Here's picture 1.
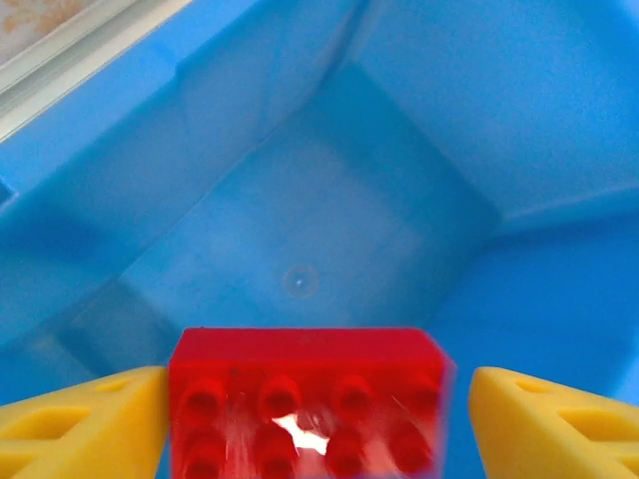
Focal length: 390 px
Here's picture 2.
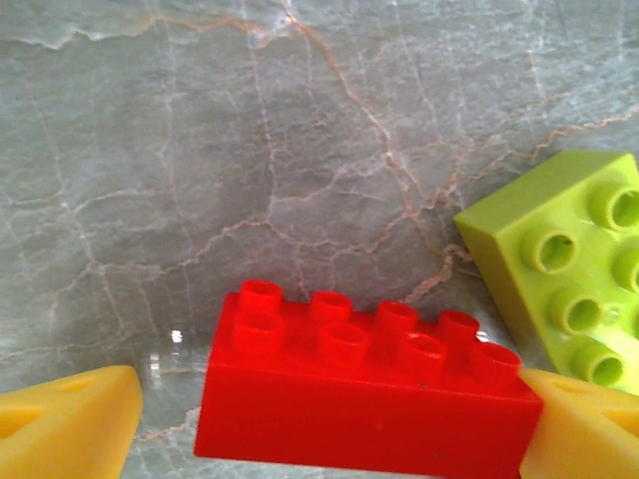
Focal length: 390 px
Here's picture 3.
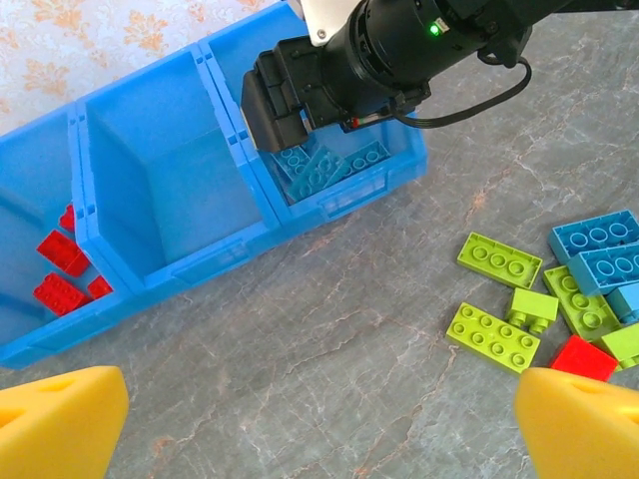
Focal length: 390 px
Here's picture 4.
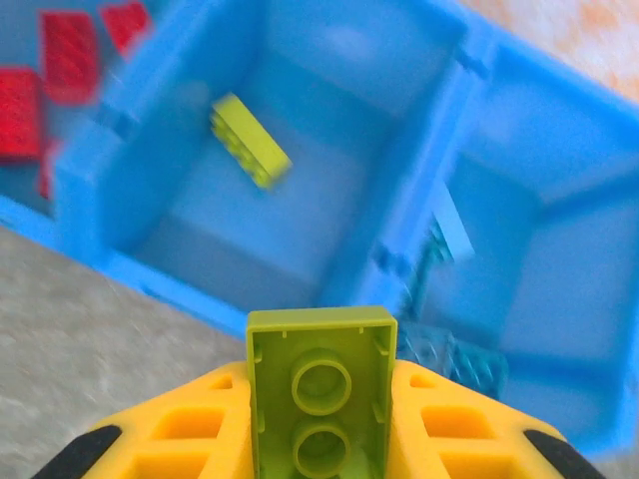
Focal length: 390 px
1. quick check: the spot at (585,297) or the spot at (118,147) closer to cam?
the spot at (118,147)
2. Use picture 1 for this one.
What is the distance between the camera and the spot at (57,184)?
about 8.5 cm
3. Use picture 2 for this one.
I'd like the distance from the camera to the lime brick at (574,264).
about 8.2 cm
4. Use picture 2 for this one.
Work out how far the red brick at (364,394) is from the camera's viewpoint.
about 6.9 cm
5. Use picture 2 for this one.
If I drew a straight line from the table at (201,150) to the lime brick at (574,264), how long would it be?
about 8.3 cm
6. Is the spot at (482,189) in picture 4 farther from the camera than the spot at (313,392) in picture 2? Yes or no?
yes
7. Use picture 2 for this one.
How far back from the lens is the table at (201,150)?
about 8.5 cm
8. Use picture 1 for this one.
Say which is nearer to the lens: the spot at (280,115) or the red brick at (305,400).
the red brick at (305,400)
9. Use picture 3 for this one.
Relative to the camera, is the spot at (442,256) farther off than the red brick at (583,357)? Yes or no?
yes
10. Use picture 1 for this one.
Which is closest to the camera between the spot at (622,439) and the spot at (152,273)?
the spot at (622,439)
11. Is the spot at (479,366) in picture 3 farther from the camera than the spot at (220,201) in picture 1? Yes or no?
yes
